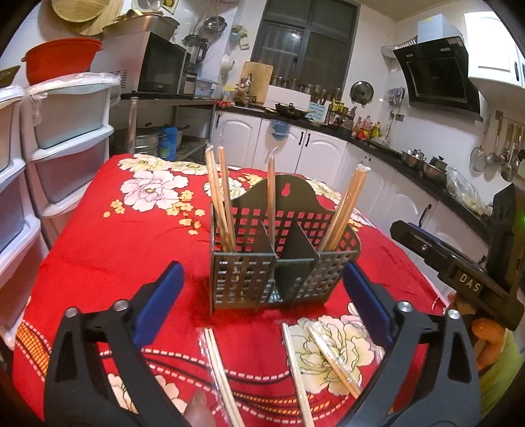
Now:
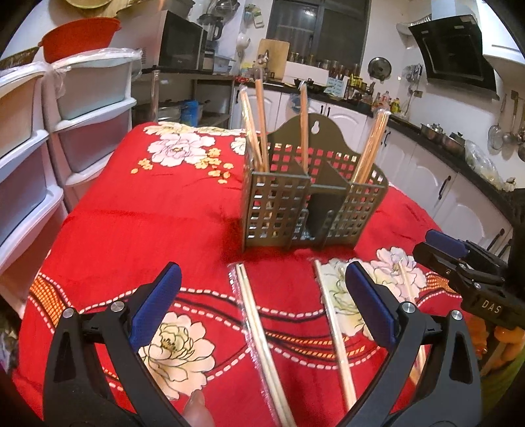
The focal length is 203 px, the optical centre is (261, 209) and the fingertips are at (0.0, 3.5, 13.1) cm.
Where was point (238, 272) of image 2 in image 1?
[206, 337]
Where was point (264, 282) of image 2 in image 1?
[232, 347]
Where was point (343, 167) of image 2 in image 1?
[315, 227]
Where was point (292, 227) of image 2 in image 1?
[259, 294]
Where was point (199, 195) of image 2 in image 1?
[170, 249]
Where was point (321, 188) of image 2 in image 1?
[288, 262]
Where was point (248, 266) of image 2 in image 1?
[216, 330]
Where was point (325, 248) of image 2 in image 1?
[294, 307]
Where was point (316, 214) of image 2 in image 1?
[285, 275]
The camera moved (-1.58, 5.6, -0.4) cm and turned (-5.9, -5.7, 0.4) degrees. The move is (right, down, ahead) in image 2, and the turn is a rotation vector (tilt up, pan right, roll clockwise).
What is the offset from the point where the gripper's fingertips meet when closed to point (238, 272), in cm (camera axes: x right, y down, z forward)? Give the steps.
In image 1: (206, 337)
Lens distortion: too large to triangulate
Depth by eye ≈ 21.8 cm
Right of the camera ≈ -2.6 cm
Down from the camera ≈ 7.0 cm
From the fingertips = (right, down, depth) - fingertips = (-2.6, 7.0, 21.8) - (0.0, 3.5, 13.1) = (-2.6, 3.5, 8.7) cm
Would the fingertips close on that exact spot? no
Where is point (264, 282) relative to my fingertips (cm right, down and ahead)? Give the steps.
In image 1: (232, 347)
Lens distortion: too large to triangulate
Depth by eye ≈ 21.2 cm
Right of the camera ≈ 0.3 cm
Down from the camera ≈ 8.0 cm
From the fingertips = (right, down, depth) - fingertips = (0.3, 8.0, 21.2) - (0.0, 3.5, 13.1) = (0.3, 4.5, 8.1) cm
Would the fingertips close on that exact spot? no
